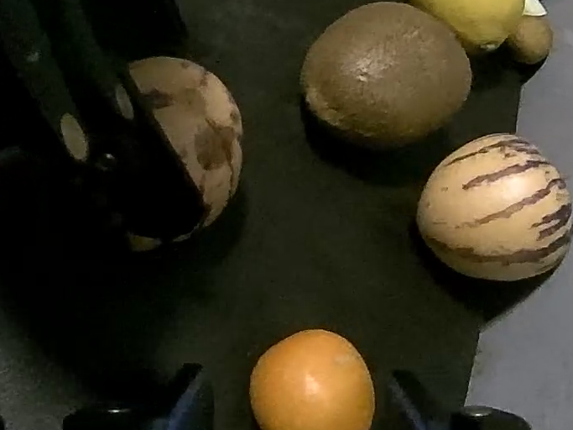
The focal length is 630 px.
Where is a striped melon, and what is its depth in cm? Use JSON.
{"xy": [493, 210], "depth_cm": 19.3}
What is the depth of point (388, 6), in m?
0.219
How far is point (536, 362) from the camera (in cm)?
19.1
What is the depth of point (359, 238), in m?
0.219
